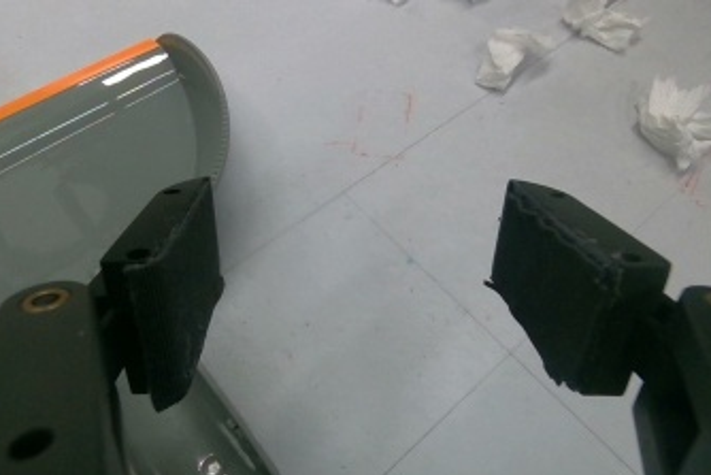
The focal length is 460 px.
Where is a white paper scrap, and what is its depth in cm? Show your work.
Pixel: (682, 130)
Edge pixels: (653, 144), (707, 90)
Span in the image = √((707 − 653)² + (144 − 90)²) = 76 px
True span ≈ 3.3 cm
Distance from the camera = focal length × true span ÷ span in the image = 460 × 3.3 ÷ 76 = 20.0 cm
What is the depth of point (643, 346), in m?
0.076
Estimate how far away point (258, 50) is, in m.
0.248
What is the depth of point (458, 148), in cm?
21.2
